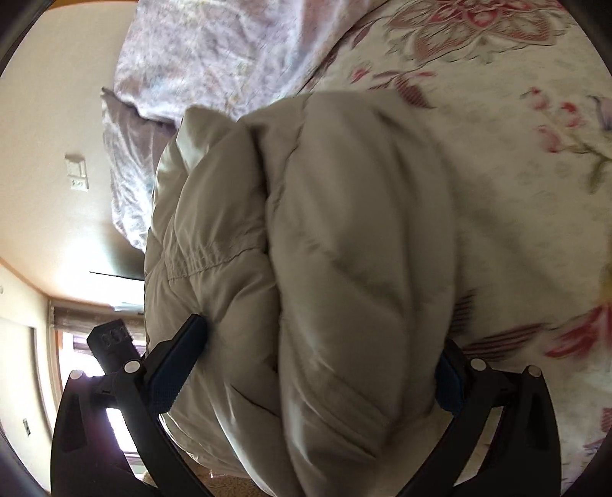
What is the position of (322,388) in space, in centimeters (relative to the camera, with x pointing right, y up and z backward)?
(0.5, -4.5, -6.7)

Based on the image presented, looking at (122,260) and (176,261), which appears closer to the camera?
(176,261)

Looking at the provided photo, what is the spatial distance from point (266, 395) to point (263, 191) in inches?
3.41

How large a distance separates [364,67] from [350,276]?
18.9 cm

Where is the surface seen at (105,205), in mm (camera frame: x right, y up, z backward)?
(-786, 171, -666)

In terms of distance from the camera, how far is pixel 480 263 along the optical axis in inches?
3.26

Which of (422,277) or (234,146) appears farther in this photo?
(234,146)

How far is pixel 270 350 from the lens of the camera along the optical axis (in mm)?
84

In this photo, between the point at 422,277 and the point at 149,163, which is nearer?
the point at 422,277

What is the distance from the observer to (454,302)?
0.294ft

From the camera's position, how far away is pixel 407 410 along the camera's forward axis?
0.230 ft

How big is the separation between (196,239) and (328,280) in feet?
0.199

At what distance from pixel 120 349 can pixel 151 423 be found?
31.4 centimetres

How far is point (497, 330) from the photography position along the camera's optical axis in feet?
0.232

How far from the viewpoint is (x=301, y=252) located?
0.261ft

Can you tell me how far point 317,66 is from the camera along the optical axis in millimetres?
205

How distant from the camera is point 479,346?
0.076 m
